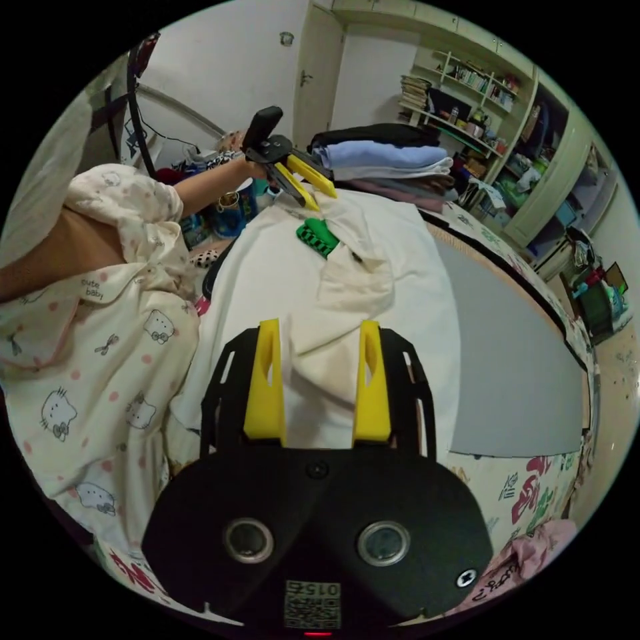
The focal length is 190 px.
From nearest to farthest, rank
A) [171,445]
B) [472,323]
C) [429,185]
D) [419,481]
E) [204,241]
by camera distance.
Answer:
[419,481] < [171,445] < [472,323] < [429,185] < [204,241]

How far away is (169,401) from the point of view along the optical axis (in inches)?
10.48

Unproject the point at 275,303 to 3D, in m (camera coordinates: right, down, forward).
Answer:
(-0.077, -0.041, 0.352)

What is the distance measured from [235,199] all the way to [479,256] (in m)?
1.52

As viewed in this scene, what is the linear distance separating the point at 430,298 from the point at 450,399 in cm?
22.6

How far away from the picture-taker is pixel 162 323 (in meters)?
0.28

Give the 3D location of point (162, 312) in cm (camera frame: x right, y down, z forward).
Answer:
(-28.9, -2.4, 28.4)

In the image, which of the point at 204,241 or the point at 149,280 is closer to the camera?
the point at 149,280

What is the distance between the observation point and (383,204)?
0.56 m

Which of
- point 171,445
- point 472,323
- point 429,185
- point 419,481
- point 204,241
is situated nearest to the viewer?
point 419,481

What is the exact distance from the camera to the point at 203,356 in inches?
11.23

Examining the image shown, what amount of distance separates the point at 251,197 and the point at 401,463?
66.15 inches

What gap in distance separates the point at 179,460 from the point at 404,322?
50.1 cm

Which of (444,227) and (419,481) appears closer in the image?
(419,481)

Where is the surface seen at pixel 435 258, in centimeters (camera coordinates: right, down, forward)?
(34.3, -19.2, 46.2)

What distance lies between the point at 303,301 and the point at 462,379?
38.2 centimetres

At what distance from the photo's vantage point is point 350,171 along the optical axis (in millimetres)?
559

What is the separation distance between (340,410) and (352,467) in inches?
10.25

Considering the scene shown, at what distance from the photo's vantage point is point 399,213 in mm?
547

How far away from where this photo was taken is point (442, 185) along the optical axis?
0.56m

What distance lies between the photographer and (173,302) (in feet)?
1.05

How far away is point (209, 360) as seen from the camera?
28.6 cm

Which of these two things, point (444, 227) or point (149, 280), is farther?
point (444, 227)
